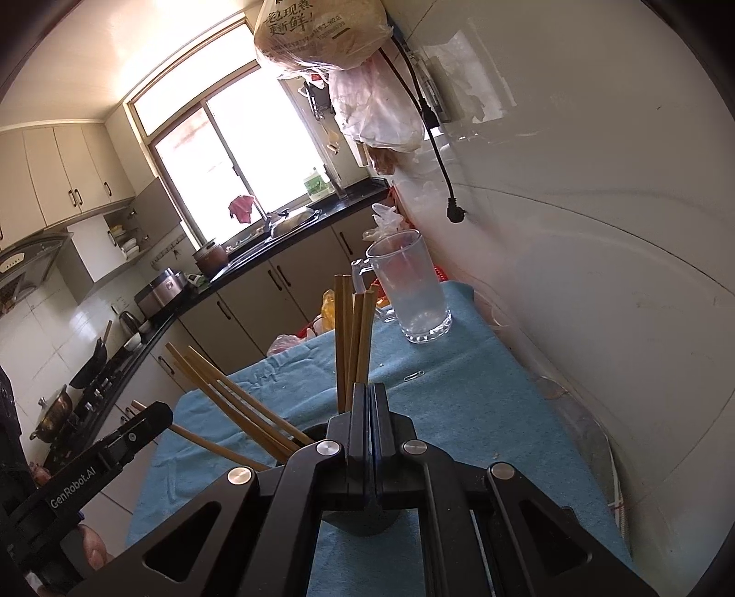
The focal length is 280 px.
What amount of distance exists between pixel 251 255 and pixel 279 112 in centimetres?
106.2

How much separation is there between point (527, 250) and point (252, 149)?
6.298 feet

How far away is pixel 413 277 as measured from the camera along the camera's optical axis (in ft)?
1.184

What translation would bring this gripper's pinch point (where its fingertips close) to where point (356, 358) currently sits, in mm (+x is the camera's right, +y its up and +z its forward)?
(-4, 15, 22)

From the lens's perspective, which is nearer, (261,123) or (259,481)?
(259,481)

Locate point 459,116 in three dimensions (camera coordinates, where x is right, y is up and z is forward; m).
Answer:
(0.151, 0.313, 0.337)

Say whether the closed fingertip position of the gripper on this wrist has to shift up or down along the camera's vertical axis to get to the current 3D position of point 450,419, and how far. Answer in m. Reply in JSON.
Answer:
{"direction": "down", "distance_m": 0.075}

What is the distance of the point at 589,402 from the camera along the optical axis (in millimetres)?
317

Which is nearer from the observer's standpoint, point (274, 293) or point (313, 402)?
point (313, 402)

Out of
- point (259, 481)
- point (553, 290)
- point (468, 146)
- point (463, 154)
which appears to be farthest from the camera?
point (463, 154)

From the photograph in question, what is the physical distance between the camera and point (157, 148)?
145.4 centimetres

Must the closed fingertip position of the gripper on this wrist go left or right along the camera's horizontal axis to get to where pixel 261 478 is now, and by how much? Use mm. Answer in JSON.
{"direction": "left", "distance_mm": 31}

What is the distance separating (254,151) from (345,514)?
2071 mm

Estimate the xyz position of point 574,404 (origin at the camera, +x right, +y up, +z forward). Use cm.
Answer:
(34.9, -14.3, 35.0)

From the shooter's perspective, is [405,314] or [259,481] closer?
[259,481]

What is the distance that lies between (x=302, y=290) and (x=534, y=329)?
1221 millimetres

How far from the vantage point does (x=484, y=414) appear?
269 millimetres

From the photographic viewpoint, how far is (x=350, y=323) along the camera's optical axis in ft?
0.499

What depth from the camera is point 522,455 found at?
0.211 m

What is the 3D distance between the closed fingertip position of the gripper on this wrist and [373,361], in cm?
30.0

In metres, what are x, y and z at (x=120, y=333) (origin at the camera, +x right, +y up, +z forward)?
(-1.648, -0.104, 1.396)

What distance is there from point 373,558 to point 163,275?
71.29 inches

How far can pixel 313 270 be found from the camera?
143.1 centimetres

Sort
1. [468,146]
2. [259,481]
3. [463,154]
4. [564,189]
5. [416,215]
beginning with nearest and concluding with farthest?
[259,481]
[564,189]
[468,146]
[463,154]
[416,215]

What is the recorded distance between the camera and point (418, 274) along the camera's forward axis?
360mm

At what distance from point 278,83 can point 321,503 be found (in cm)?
218.9

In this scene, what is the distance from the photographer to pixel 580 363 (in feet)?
1.057
